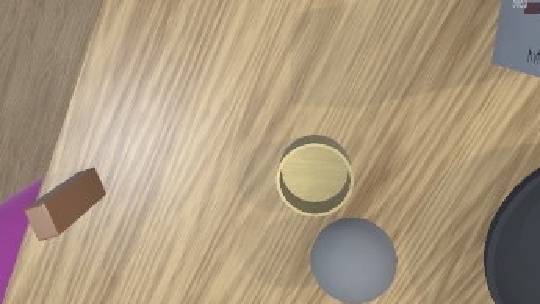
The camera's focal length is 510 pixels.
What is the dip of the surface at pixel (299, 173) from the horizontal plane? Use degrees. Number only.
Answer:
0
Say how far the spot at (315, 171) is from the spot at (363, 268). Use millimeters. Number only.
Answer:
53
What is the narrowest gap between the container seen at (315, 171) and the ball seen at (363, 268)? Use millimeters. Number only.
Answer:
5
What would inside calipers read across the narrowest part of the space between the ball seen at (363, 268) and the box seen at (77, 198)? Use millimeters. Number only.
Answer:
109
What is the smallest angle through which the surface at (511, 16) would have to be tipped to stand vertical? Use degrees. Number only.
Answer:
0
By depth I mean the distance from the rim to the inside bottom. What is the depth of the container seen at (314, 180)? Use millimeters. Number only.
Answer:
15
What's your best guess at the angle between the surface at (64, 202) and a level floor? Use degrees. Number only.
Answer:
90
